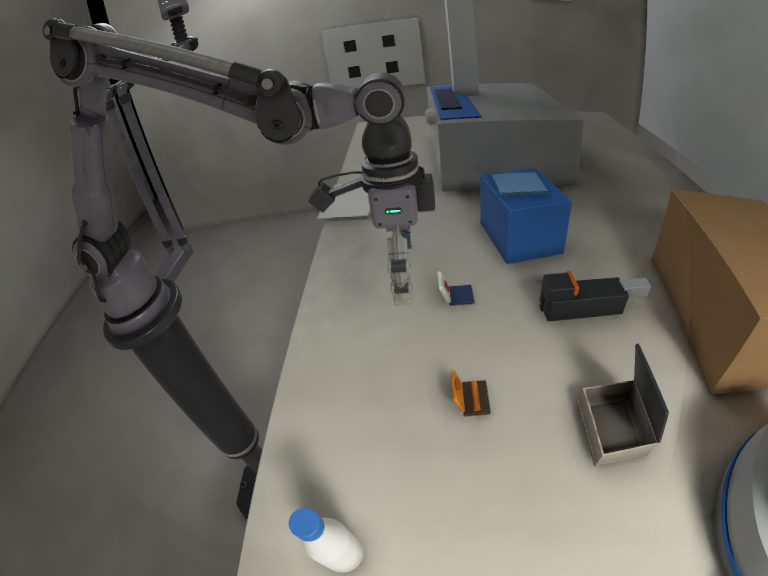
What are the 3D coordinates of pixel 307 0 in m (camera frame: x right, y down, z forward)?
(-0.427, -1.606, 1.737)

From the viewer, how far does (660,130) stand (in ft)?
3.36

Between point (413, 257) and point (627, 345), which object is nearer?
point (627, 345)

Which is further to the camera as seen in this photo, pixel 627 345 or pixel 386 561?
pixel 627 345

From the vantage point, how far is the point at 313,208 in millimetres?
2656

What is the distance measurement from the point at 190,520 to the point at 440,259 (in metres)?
1.26

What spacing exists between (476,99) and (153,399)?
1.83 meters

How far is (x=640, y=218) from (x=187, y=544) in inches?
68.93

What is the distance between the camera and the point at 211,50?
6.260 ft

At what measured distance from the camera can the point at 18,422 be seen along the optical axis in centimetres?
147.4

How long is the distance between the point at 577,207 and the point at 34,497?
2.50 metres

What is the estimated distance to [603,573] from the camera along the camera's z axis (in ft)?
1.07

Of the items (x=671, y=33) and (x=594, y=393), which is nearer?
(x=594, y=393)

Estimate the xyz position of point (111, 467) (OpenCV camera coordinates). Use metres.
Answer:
(-1.191, 0.785, 1.285)

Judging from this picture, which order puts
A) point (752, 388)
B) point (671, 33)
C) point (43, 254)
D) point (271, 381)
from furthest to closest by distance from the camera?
point (43, 254), point (271, 381), point (671, 33), point (752, 388)

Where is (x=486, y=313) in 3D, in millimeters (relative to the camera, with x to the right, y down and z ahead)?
(185, 46, 686)

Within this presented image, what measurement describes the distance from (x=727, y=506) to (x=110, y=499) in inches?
74.52

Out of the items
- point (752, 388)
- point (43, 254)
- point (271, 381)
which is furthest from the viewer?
point (43, 254)

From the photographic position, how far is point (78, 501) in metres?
1.15

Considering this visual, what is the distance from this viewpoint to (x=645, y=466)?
41.6cm

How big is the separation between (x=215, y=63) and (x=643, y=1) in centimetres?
260.6

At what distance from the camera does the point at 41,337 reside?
2.03m

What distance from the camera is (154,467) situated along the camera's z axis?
1.29 m
